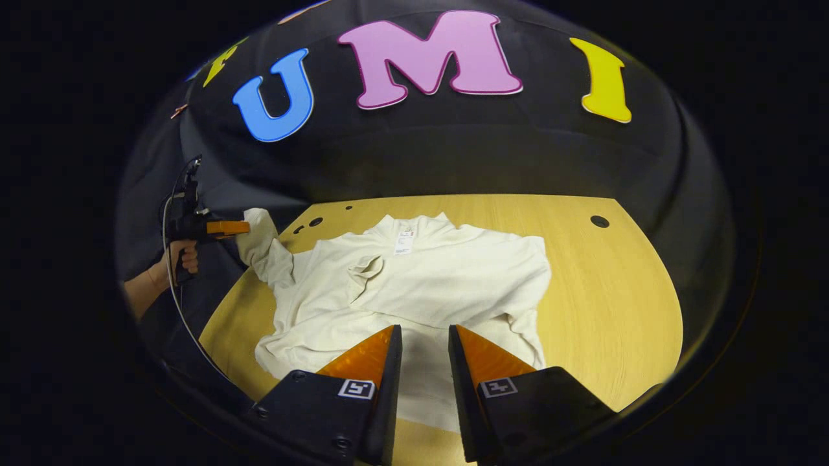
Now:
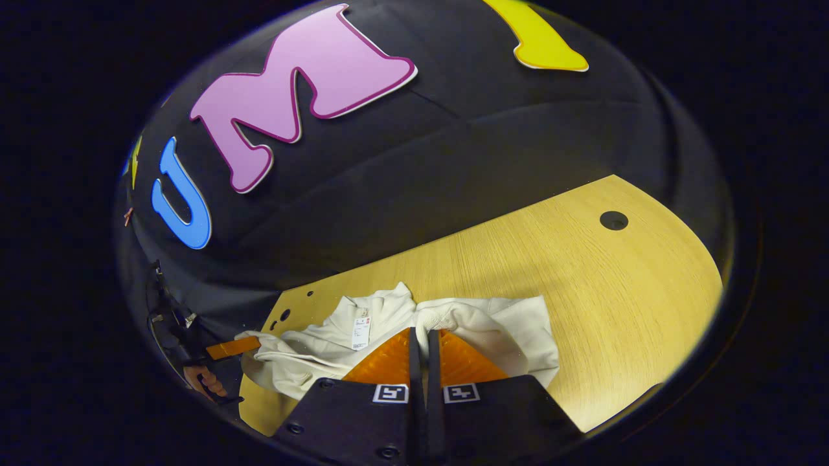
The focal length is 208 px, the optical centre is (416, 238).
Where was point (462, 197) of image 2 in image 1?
[507, 170]
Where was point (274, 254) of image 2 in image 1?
[342, 165]
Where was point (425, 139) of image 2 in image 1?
[505, 127]
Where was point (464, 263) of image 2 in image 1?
[492, 212]
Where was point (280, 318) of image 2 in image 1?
[308, 224]
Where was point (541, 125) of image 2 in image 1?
[575, 147]
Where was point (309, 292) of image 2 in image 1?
[348, 207]
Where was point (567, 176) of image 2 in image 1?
[578, 185]
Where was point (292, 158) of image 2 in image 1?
[416, 102]
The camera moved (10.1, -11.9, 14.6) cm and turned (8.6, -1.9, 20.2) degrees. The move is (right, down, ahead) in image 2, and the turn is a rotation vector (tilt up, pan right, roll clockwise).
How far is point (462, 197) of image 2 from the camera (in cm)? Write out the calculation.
In image 1: (507, 170)
Lens distortion: too large to triangulate
Depth by eye ~ 36.4 cm
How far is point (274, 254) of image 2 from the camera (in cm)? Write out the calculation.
In image 1: (342, 165)
Lens distortion: too large to triangulate
Depth by eye ~ 43.4 cm
